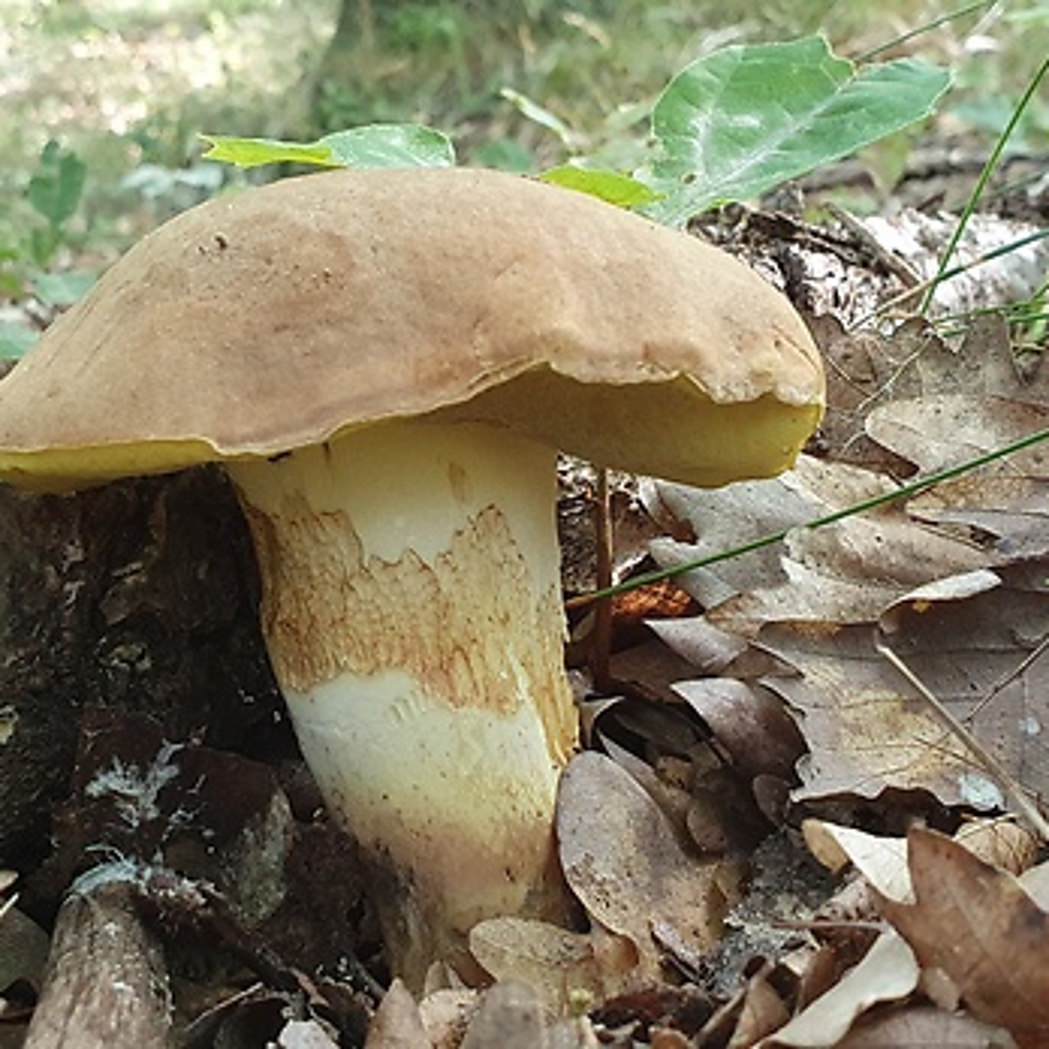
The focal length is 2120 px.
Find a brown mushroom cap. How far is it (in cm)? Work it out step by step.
Position in the image: (411, 339)
Opposite edges: (31, 351), (803, 327)
Span in pixels = √((803 − 31)² + (351 − 327)²) = 772 px
Actual span ≈ 10.1 cm
Distance from the camera = focal length × actual span / span in pixels = 2120 × 10.1 / 772 = 27.7 cm
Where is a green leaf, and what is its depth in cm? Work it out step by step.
Position in the image: (773, 119)
Opposite edges: (643, 176), (945, 70)
Span in pixels = √((945 − 643)² + (176 − 70)²) = 320 px
Actual span ≈ 5.9 cm
Distance from the camera = focal length × actual span / span in pixels = 2120 × 5.9 / 320 = 39.1 cm
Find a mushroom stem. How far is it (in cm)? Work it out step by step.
Position in the image: (426, 664)
Opposite edges: (378, 429), (474, 972)
Span in pixels = √((474 − 378)² + (972 − 429)²) = 551 px
Actual span ≈ 8.1 cm
Distance from the camera = focal length × actual span / span in pixels = 2120 × 8.1 / 551 = 31.2 cm
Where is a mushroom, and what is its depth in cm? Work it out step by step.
Position in the image: (417, 471)
Opposite edges: (351, 176), (513, 911)
Span in pixels = √((513 − 351)² + (911 − 176)²) = 753 px
Actual span ≈ 10.4 cm
Distance from the camera = focal length × actual span / span in pixels = 2120 × 10.4 / 753 = 29.3 cm
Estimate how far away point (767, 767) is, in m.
0.33
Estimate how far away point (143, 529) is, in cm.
32.8
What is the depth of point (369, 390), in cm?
26.7
